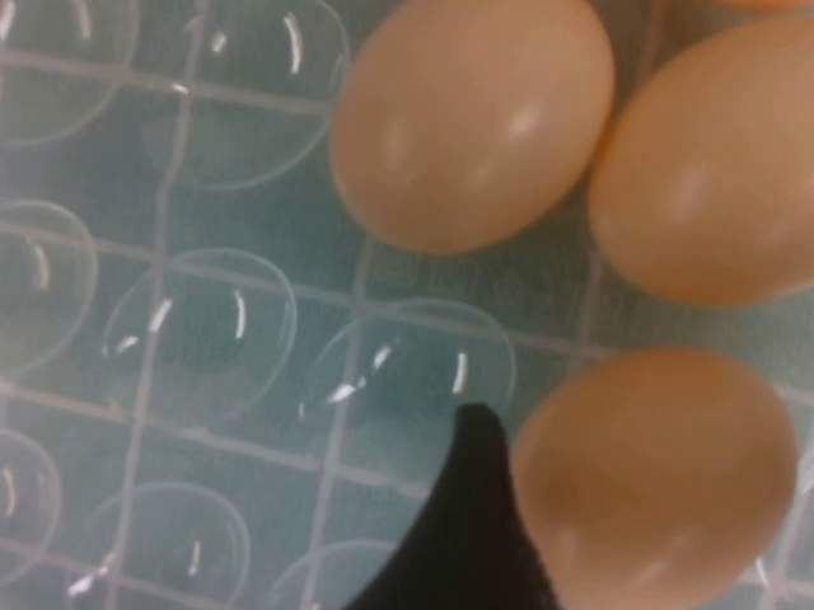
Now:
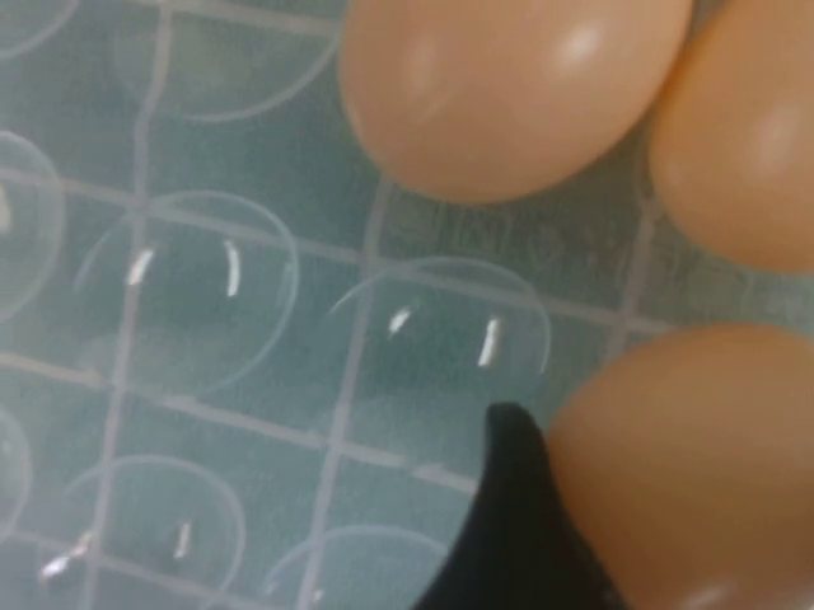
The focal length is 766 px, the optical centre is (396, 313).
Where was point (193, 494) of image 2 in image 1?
[205, 516]
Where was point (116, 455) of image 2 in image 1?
[136, 482]
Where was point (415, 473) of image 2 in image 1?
[400, 491]
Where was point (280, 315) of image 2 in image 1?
[281, 353]
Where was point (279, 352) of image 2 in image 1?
[280, 386]
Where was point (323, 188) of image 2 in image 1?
[318, 244]
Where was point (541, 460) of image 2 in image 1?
on the gripper
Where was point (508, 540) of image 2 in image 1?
on the gripper
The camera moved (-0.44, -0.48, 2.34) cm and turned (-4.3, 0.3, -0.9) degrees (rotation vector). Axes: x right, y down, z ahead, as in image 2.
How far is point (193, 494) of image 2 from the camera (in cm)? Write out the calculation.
Same point in image 1: (205, 516)
Lens distortion: small
Without the rotation = (205, 516) rotated by (4.3, -0.3, 0.9) degrees = (201, 453)
Shift in y = 453 − 494 = -41 px
Pixels from centre = 453 − 313 = 140 px
Depth = (focal length × move down − pixels from centre × move ahead) / shift = (766 × (-0.48) − 140 × 2.34) / (-41) = (-367.68 − 327.6) / (-41) = -695.28 / (-41) = 17.0 cm
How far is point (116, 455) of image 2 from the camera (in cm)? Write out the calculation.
Same point in image 1: (136, 482)
Lens distortion: small
Without the rotation = (136, 482) rotated by (4.3, -0.3, 0.9) degrees = (133, 419)
Shift in y = 419 − 455 = -36 px
Pixels from centre = 419 − 313 = 106 px
Depth = (focal length × move down − pixels from centre × move ahead) / shift = (766 × (-0.48) − 106 × 2.34) / (-36) = (-367.68 − 248.04) / (-36) = -615.72 / (-36) = 17.1 cm
